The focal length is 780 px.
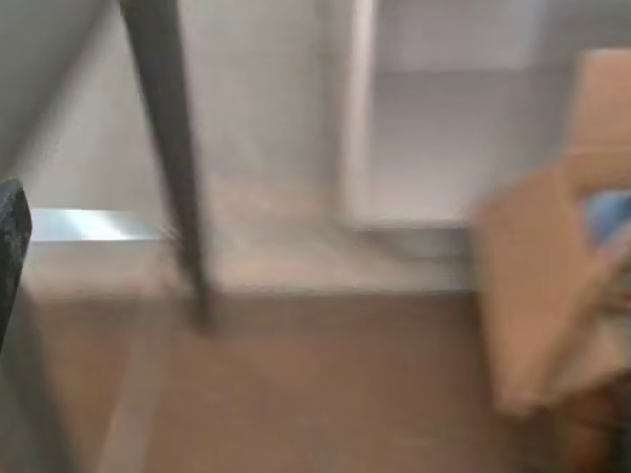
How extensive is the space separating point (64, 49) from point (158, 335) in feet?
1.940

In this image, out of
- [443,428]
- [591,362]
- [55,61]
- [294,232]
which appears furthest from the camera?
[294,232]

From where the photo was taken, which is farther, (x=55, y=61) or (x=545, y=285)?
(x=545, y=285)

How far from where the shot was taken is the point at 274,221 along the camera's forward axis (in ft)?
3.538

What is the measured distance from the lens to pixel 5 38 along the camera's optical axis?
40.8 centimetres

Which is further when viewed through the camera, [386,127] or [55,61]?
[386,127]

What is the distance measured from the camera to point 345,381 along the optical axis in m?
0.907

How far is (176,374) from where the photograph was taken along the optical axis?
91.4cm

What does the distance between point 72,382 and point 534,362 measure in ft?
1.725

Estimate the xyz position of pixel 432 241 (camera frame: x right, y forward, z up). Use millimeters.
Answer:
(154, 1041, -7)

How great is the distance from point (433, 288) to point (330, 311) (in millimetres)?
136

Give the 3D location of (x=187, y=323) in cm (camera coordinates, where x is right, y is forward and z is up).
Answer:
(-15.9, 96.4, -10.7)

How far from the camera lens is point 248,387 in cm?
90.1

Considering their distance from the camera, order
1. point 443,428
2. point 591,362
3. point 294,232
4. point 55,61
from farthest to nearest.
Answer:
point 294,232 > point 443,428 > point 591,362 > point 55,61

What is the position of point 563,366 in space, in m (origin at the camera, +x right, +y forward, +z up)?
(0.214, 0.686, -0.112)

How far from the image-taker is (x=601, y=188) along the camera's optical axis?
0.903 meters

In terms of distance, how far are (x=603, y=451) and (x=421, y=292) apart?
1.100 ft

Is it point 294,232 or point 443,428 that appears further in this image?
point 294,232

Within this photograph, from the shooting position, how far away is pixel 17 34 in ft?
1.346

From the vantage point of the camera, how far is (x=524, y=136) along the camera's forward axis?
1.043 meters

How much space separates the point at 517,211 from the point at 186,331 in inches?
16.38

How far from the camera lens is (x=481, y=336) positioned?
0.954 meters

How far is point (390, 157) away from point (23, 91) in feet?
2.245
